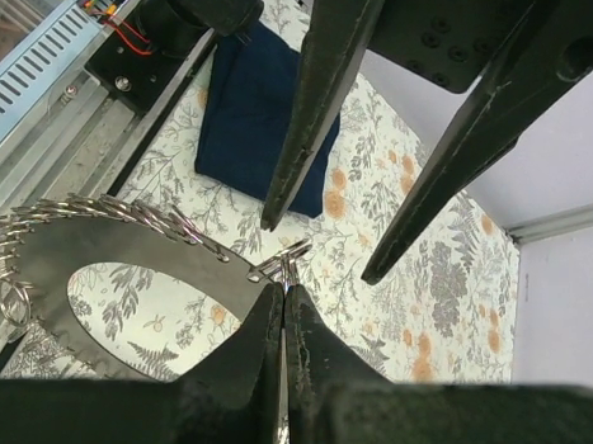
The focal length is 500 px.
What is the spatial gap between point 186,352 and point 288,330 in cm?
37.4

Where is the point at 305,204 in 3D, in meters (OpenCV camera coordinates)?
(0.010, -0.020, 0.575)

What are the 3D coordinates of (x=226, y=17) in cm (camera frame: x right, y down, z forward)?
(-6.1, -17.9, 43.6)

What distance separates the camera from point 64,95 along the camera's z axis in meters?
0.439

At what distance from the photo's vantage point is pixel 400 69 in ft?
2.703

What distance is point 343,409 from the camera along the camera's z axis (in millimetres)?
34

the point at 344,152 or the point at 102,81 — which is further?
the point at 344,152

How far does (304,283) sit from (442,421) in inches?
21.48

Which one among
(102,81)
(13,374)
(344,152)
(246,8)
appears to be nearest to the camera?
(13,374)

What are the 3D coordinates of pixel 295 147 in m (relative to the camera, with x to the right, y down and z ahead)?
(0.000, -0.021, 0.141)

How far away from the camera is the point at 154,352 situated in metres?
0.433

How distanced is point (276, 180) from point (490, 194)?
0.931 meters

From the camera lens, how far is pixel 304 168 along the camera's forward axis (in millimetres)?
146

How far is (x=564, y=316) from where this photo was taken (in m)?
0.868

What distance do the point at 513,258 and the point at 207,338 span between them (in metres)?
0.708

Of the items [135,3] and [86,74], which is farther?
[135,3]

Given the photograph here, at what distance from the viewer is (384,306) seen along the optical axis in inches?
26.09

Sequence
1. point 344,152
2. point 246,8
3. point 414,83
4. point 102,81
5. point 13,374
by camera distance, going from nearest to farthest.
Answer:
point 13,374 < point 246,8 < point 102,81 < point 344,152 < point 414,83

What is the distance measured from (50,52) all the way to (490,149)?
0.433 metres

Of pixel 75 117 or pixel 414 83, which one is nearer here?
pixel 75 117

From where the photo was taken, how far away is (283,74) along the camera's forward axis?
596mm

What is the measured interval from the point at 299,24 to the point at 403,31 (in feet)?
1.892

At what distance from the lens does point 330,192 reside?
65.0 cm
